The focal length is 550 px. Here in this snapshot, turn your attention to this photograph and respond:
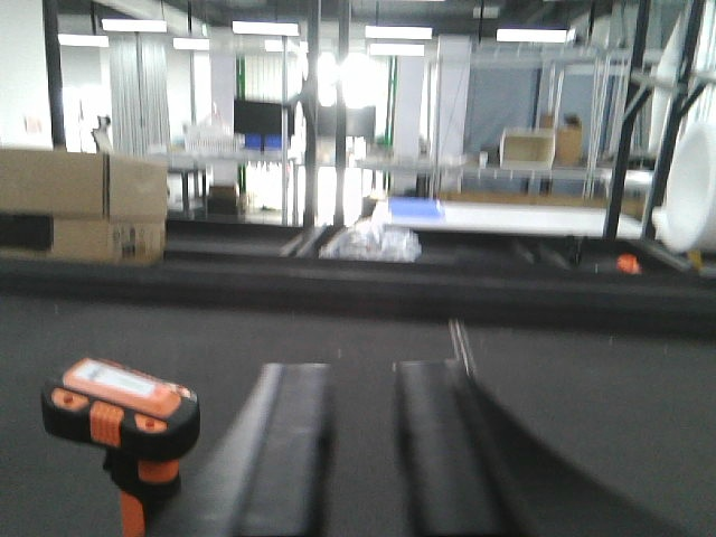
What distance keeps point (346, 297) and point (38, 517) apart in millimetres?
611

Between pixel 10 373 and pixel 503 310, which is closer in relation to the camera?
pixel 10 373

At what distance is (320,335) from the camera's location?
0.946 metres

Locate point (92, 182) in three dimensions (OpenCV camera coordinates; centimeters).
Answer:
(-50.8, -13.2, 106.2)

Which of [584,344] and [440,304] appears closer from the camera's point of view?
[584,344]

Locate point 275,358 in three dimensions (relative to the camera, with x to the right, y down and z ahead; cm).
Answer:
(-12.9, 16.4, 85.4)

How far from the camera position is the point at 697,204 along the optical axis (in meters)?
1.466

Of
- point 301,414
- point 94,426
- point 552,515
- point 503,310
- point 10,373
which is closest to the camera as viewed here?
point 552,515

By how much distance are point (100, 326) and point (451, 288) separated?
0.618 meters

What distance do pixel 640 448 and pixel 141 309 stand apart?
2.762 feet

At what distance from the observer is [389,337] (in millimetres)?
942

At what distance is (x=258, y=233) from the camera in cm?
195.4

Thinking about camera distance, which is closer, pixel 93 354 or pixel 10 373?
pixel 10 373

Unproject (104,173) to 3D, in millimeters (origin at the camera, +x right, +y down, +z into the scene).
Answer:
(-485, -149, 1061)

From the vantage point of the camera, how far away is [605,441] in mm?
662

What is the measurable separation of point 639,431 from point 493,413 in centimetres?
70.2

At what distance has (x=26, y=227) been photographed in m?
1.093

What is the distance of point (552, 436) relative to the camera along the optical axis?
0.669 m

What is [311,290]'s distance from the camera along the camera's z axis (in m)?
1.044

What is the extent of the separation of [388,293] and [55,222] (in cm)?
66.1

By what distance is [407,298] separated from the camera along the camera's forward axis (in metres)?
1.026

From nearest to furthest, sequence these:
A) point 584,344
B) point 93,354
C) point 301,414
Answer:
point 301,414
point 93,354
point 584,344

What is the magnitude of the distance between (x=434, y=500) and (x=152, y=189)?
50.39 inches
